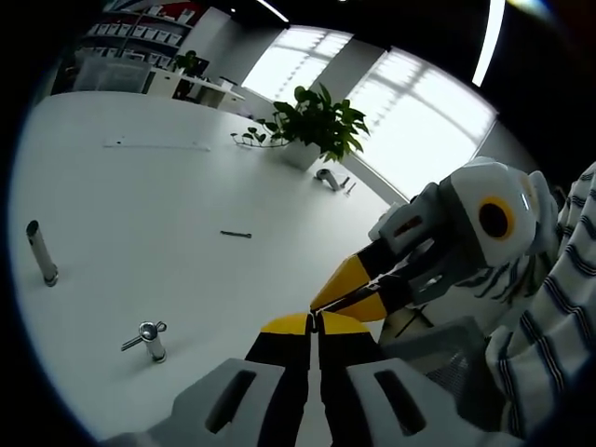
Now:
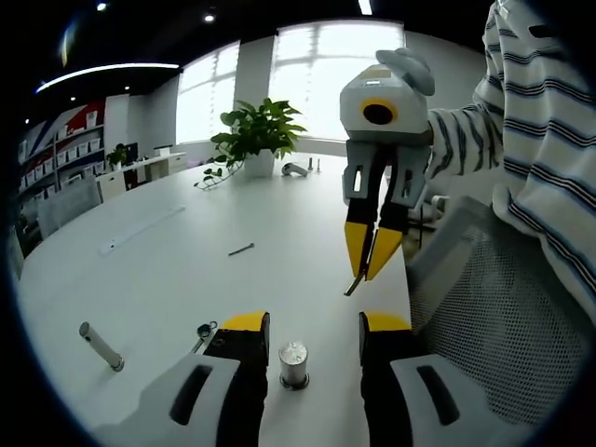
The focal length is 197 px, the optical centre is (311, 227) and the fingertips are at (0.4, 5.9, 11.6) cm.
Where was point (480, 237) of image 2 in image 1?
[458, 360]
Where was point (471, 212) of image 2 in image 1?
[468, 336]
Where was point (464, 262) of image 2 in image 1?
[432, 368]
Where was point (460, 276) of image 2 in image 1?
[422, 375]
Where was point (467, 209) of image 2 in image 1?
[467, 331]
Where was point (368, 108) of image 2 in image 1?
[490, 206]
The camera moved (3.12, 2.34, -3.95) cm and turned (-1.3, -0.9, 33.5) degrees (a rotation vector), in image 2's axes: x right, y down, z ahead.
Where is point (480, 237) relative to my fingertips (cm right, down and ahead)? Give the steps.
In image 1: (458, 360)
Lens distortion: too large to triangulate
Depth ~ 19.2 cm
Right of the camera ~ 22.6 cm
Down from the camera ~ 1.4 cm
From the fingertips = (right, down, depth) - fingertips = (22.6, 1.4, 19.2) - (0.4, 5.9, 11.6) = (22.2, -4.5, 7.6) cm
Between the fingers? no
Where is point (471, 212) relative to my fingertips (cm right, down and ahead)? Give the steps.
In image 1: (468, 336)
Lens distortion: too large to triangulate
Depth ~ 21.6 cm
Right of the camera ~ 23.3 cm
Down from the camera ~ -2.1 cm
From the fingertips = (right, down, depth) - fingertips = (23.3, -2.1, 21.6) - (0.4, 5.9, 11.6) = (22.9, -8.0, 10.0) cm
Between the fingers? no
